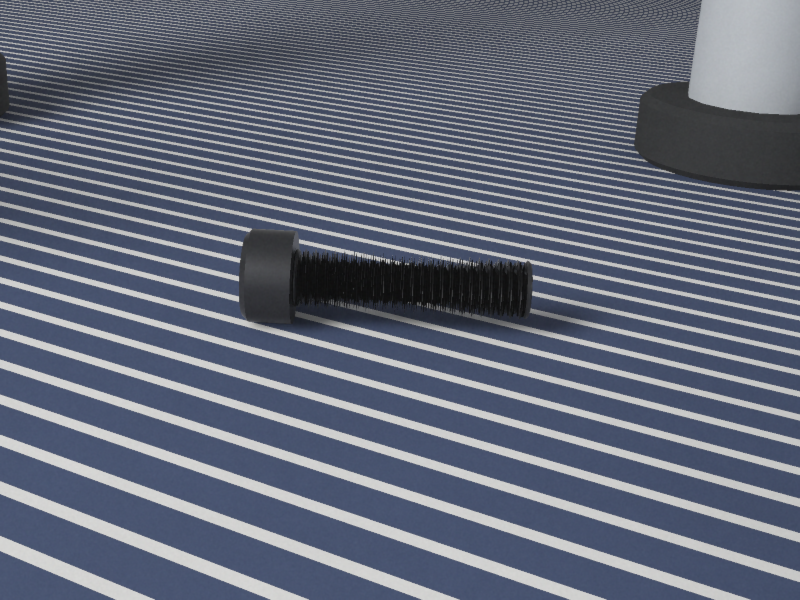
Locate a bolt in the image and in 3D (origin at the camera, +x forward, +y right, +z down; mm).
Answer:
(326, 279), at (350, -24, -7)

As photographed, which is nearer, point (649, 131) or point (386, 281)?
point (386, 281)

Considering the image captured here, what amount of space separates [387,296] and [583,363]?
0.220ft

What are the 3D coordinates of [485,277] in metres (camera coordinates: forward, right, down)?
(0.352, 0.028, -0.007)

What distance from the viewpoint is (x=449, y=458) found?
0.925 ft

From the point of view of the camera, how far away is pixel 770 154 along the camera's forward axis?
54.2 centimetres

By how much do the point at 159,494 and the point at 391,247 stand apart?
0.653 feet

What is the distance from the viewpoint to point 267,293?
34.2 centimetres

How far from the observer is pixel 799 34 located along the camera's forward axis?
54.5 cm

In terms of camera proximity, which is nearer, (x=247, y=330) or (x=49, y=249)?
(x=247, y=330)

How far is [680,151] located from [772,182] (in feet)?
0.161

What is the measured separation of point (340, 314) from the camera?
0.369 meters

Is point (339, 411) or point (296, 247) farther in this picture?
point (296, 247)

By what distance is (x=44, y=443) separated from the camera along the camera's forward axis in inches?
10.97

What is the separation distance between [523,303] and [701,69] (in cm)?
28.5

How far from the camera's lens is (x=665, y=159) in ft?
1.878

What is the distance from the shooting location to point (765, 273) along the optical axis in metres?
0.431

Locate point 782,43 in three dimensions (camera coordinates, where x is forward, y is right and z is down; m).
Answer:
(0.546, 0.195, -0.131)
